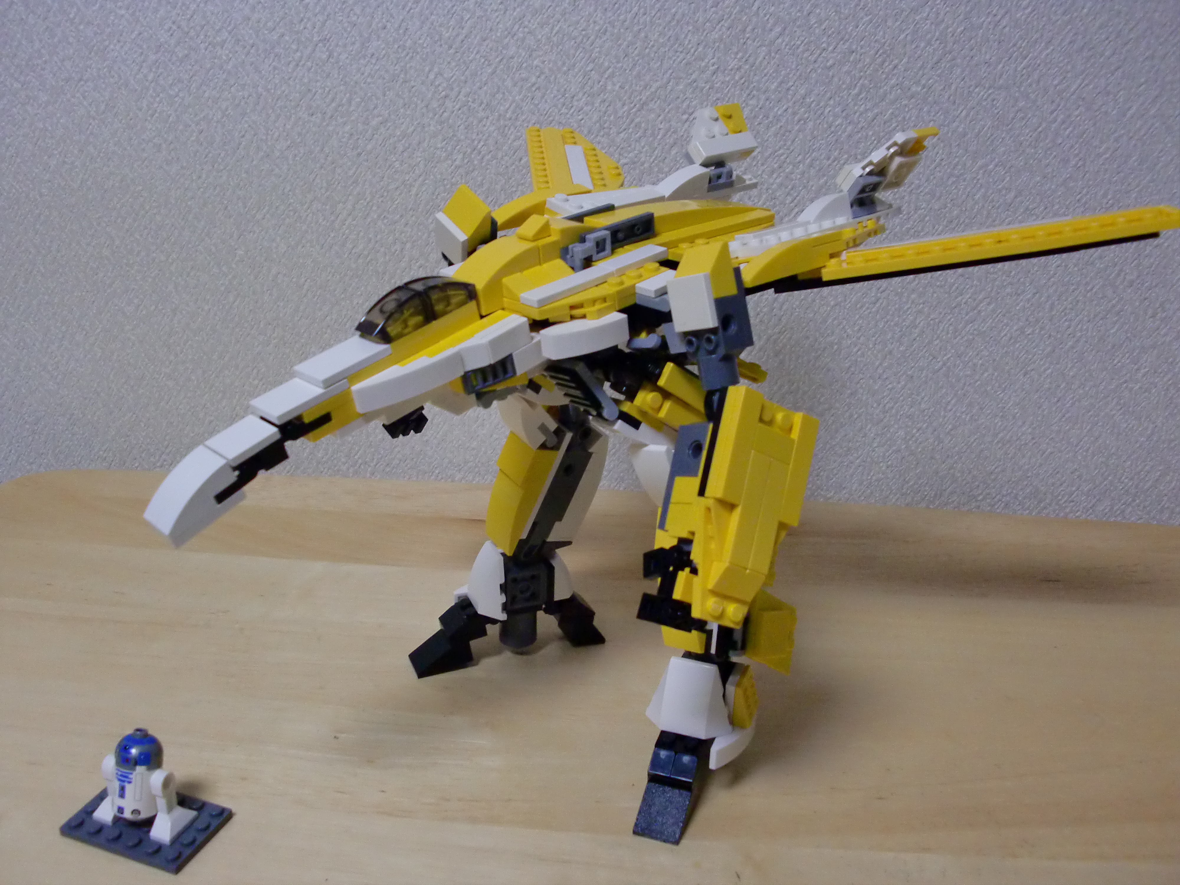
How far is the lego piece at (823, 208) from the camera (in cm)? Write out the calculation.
Endpoints: (796, 219), (851, 213)
Physical span ≈ 2.0 cm
Span in the image = √((851 − 796)² + (219 − 213)²) = 55 px
Focal length ≈ 1230 px
Distance = focal length × physical span / span in the image = 1230 × 2.0 / 55 = 44.7 cm
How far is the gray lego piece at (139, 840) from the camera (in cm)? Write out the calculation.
Endpoints: (60, 831), (232, 813)
Physical span ≈ 6.1 cm
Span in the image = √((232 − 60)² + (831 − 813)²) = 173 px
Distance = focal length × physical span / span in the image = 1230 × 6.1 / 173 = 43.4 cm
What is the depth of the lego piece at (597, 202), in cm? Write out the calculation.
Endpoints: (545, 207), (665, 196)
Physical span ≈ 4.4 cm
Span in the image = √((665 − 545)² + (207 − 196)²) = 121 px
Distance = focal length × physical span / span in the image = 1230 × 4.4 / 121 = 44.7 cm
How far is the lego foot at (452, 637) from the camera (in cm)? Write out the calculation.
Endpoints: (474, 607), (417, 677)
Physical span ≈ 3.9 cm
Span in the image = √((474 − 417)² + (677 − 607)²) = 90 px
Distance = focal length × physical span / span in the image = 1230 × 3.9 / 90 = 53.3 cm
